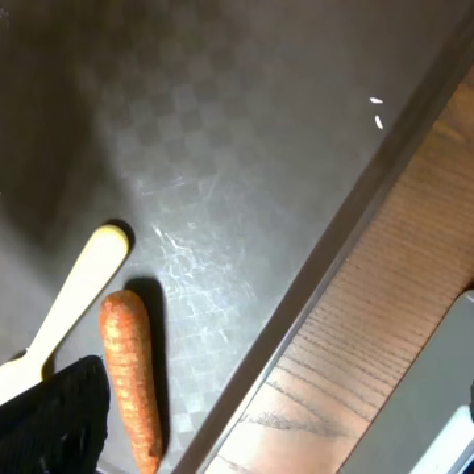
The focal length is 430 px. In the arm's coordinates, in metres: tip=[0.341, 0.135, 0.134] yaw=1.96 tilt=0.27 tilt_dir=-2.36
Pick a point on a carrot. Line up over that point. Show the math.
Carrot: pixel (124, 317)
Going straight down, the gripper lands at: (314, 251)
Offset right in the image ~ -0.101 m
Offset up in the image ~ -0.035 m
Image right, in the arm's axes = (cos(yaw), sin(yaw)) = (cos(1.96), sin(1.96)) = (-0.379, 0.925)
Image up, in the arm's axes = (-sin(yaw), cos(yaw)) = (-0.925, -0.379)
Move = offset right * image right + offset up * image up = -0.101 * (-0.379, 0.925) + (-0.035) * (-0.925, -0.379) = (0.071, -0.080) m
Goal = tip + move = (0.341, 0.135) + (0.071, -0.080) = (0.412, 0.055) m
Length of the move = sqrt(0.071**2 + (-0.080)**2) = 0.107 m
Lined up to begin with (within 0.02 m)? 0.107 >= 0.02, so no
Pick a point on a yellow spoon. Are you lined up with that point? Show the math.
Yellow spoon: pixel (19, 375)
Going straight down, the gripper lands at: (314, 251)
Offset right in the image ~ -0.183 m
Offset up in the image ~ -0.084 m
Image right, in the arm's axes = (cos(yaw), sin(yaw)) = (cos(1.96), sin(1.96)) = (-0.379, 0.925)
Image up, in the arm's axes = (-sin(yaw), cos(yaw)) = (-0.925, -0.379)
Move = offset right * image right + offset up * image up = -0.183 * (-0.379, 0.925) + (-0.084) * (-0.925, -0.379) = (0.147, -0.137) m
Goal = tip + move = (0.341, 0.135) + (0.147, -0.137) = (0.488, -0.002) m
Length of the move = sqrt(0.147**2 + (-0.137)**2) = 0.201 m
Lined up (within 0.02 m)? 0.201 >= 0.02, so no
